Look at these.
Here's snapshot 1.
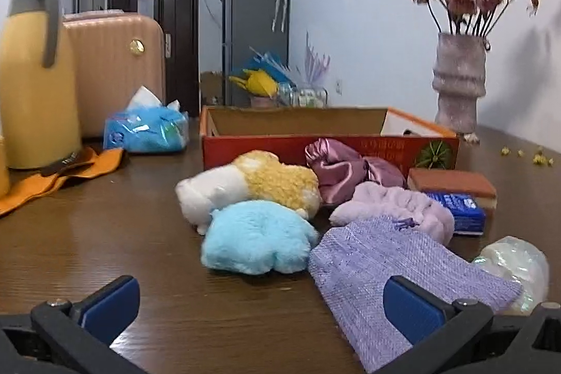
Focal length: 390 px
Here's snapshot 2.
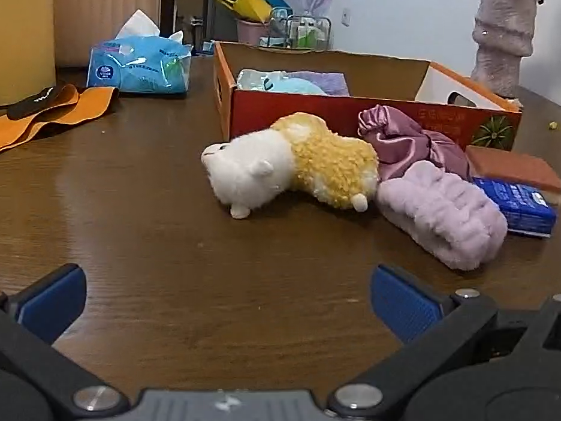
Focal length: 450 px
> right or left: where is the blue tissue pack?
left
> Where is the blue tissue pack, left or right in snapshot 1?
right
